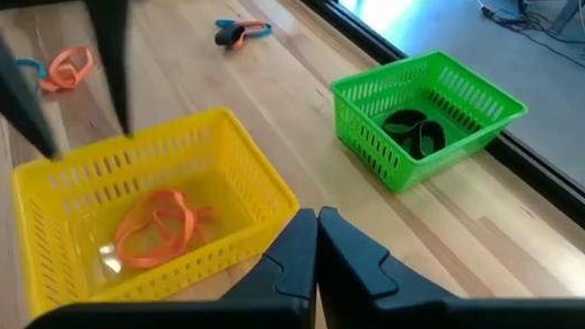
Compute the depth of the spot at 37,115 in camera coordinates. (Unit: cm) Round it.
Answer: About 17 cm.
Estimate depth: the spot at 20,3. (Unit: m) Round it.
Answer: About 0.47 m.
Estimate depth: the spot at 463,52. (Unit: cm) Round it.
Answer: About 232 cm.
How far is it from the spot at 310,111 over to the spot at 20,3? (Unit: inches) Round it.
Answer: About 16 in.
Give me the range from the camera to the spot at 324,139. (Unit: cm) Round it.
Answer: About 36 cm.
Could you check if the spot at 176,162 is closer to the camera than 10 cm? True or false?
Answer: False.
